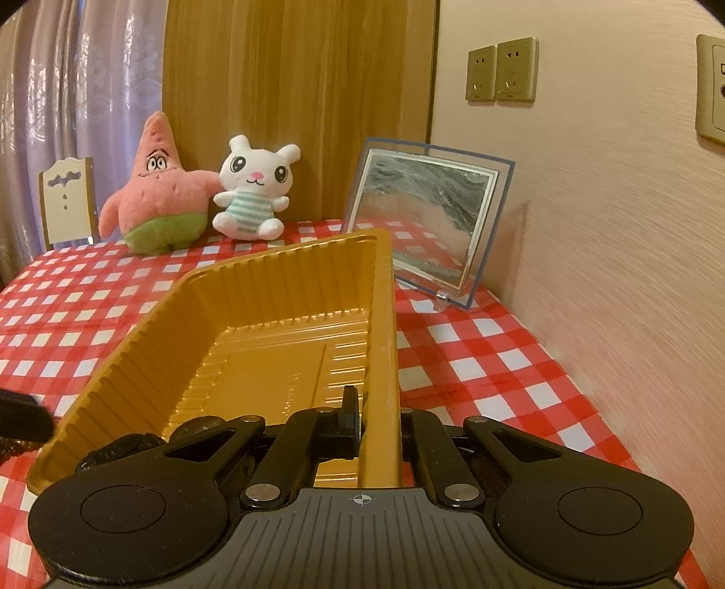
(1) what depth is the spot at x=586, y=216 at
Report lengths in m. Number only.
Solution: 0.253
(2) What's farther from the viewpoint: the spot at x=442, y=464 or the spot at x=343, y=288?
Solution: spot at x=343, y=288
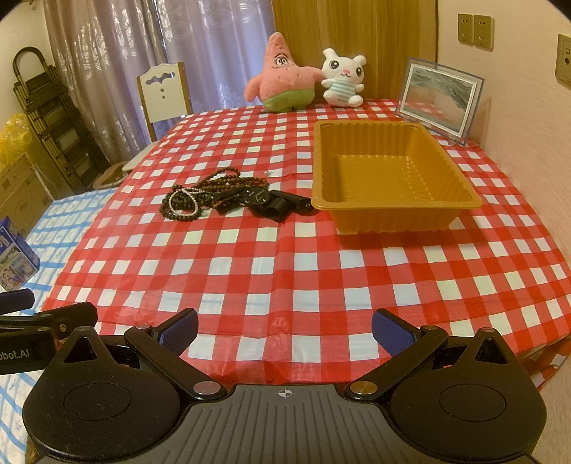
(3) what depth is the spot at x=335, y=48 at
Report lengths in m. Number only.
Solution: 0.614
(4) What's farther from the viewpoint: the spot at x=422, y=190 or the spot at x=159, y=269?
Solution: spot at x=422, y=190
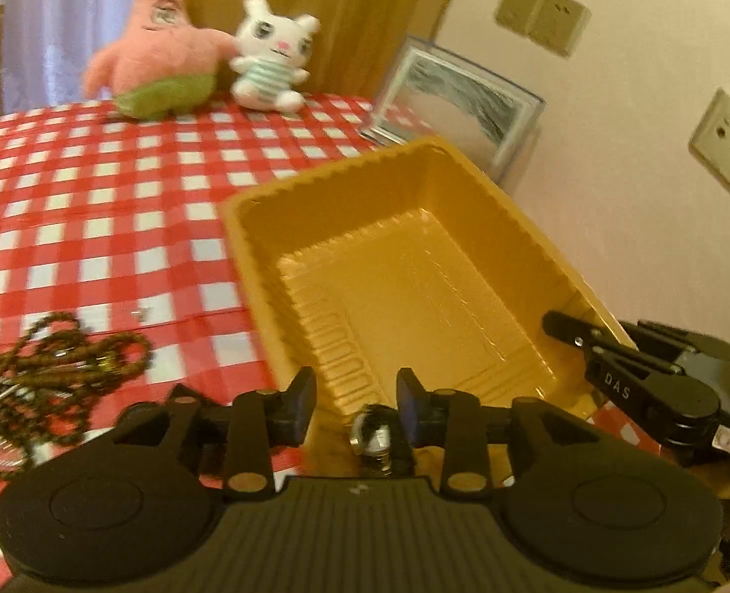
(5) what depth is the spot at x=57, y=274 at
Report lengths in m. Number only.
Solution: 0.240
(6) What's farther from the viewpoint: the spot at x=261, y=368 or the spot at x=285, y=92?
Solution: spot at x=285, y=92
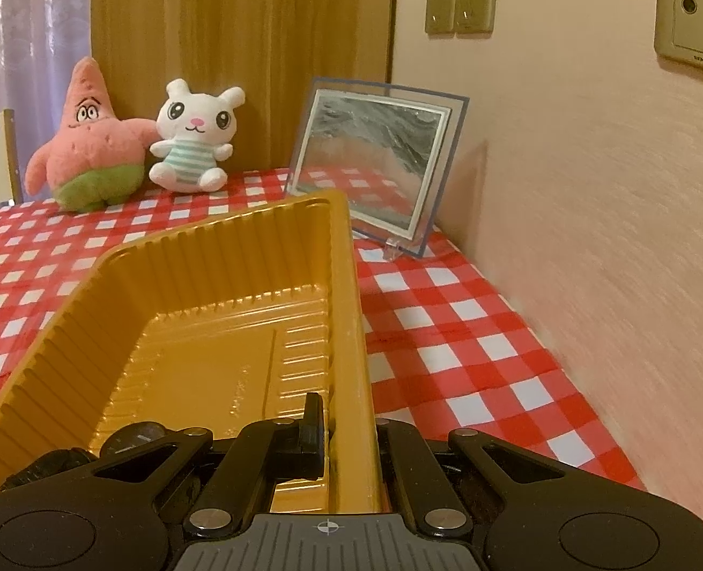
(7) what depth is the spot at x=113, y=143 at
Report lengths in m. Number only.
Solution: 0.472
(8) What's farther from the viewpoint: the spot at x=172, y=97 or the spot at x=343, y=332?
Solution: spot at x=172, y=97
